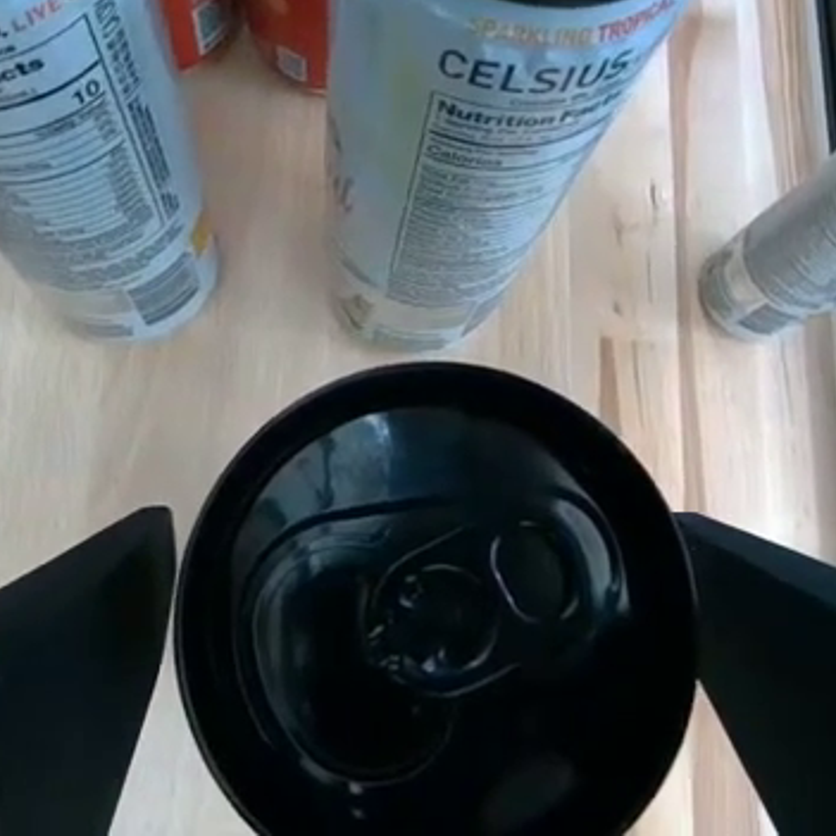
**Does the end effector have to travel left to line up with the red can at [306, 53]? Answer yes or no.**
yes

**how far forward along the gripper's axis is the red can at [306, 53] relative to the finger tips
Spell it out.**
seventeen centimetres

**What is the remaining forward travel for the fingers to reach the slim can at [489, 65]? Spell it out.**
two centimetres

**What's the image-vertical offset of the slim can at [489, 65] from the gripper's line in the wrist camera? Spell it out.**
up by six centimetres

